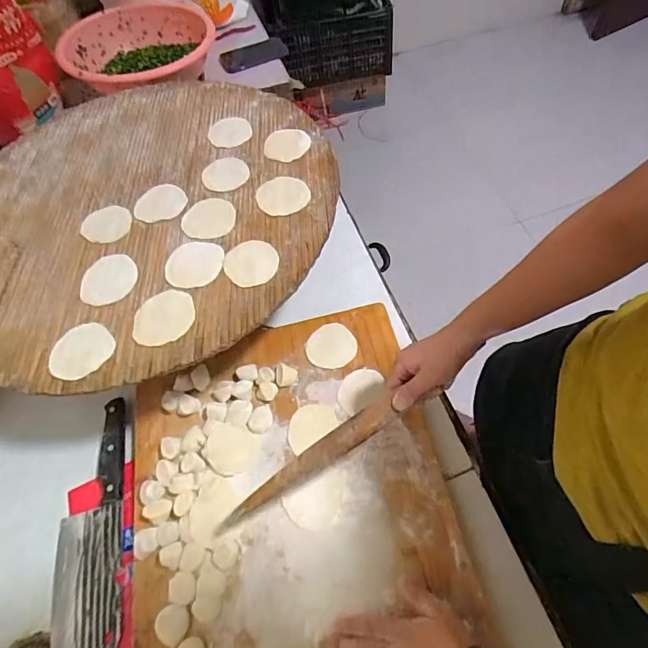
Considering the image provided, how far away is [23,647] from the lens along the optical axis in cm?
58.1

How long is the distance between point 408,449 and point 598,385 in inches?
10.25

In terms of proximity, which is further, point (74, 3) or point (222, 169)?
point (74, 3)

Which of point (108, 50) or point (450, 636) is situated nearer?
point (450, 636)

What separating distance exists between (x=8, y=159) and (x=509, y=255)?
1637 mm

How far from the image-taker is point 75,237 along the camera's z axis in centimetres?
61.4

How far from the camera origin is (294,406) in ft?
2.082

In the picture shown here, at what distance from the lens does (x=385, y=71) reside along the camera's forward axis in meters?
1.809

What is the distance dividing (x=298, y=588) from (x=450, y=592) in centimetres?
16.7

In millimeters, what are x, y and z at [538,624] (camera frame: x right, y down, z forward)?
(240, 324, 538)

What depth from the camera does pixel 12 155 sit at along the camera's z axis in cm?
69.4

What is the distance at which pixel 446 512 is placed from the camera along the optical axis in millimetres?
566

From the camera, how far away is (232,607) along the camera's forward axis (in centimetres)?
54.7

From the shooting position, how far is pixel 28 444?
655 millimetres

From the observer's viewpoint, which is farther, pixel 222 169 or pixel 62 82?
pixel 62 82

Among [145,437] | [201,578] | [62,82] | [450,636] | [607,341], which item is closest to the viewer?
[607,341]

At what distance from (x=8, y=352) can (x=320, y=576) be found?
1.417 ft

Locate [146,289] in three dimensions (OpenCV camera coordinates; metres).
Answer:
(-0.215, -0.048, 0.566)

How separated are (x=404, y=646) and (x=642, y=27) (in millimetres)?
2794

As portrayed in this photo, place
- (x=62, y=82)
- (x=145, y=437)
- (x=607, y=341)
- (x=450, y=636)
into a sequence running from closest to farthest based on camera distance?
(x=607, y=341), (x=450, y=636), (x=145, y=437), (x=62, y=82)

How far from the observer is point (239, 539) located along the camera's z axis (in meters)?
0.572

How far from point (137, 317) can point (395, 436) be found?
0.352 m

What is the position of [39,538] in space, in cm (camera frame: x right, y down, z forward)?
(-35.0, 25.5, 63.5)
